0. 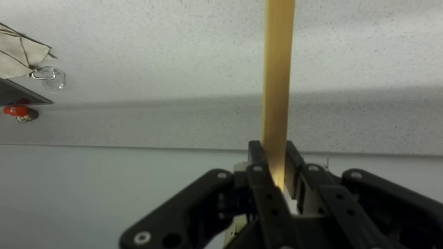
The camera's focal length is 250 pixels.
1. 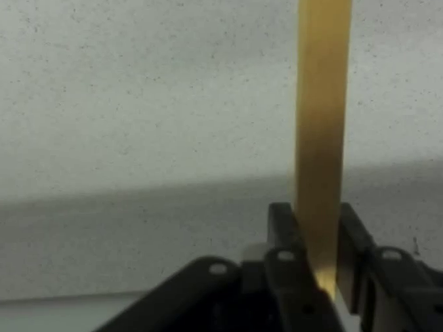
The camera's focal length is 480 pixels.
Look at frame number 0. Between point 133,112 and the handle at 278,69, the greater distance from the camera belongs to point 133,112.
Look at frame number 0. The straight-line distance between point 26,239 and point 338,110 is 82.1 cm.
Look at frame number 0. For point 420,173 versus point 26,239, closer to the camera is point 420,173.
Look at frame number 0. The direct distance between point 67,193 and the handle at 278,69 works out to 70.4 cm.
